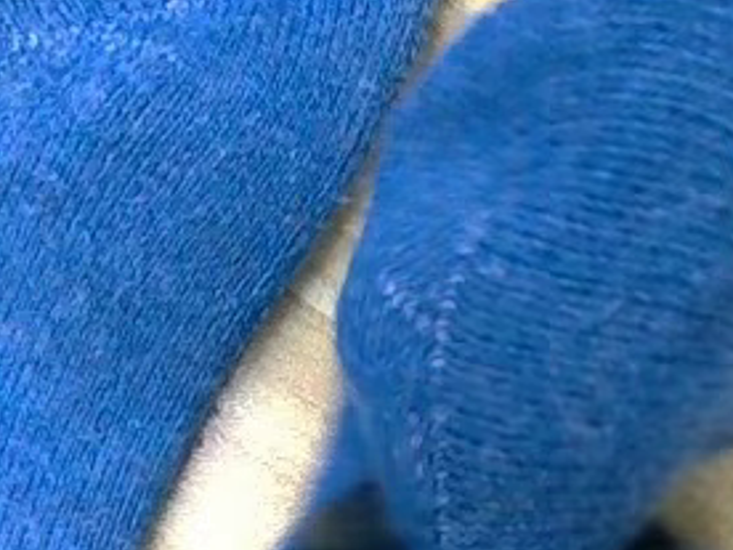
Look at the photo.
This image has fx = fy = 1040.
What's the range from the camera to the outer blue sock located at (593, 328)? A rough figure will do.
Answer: 0.07 metres
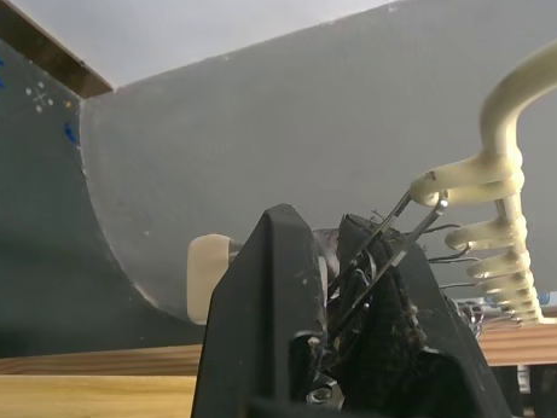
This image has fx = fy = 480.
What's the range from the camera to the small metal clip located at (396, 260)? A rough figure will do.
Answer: 0.07 metres
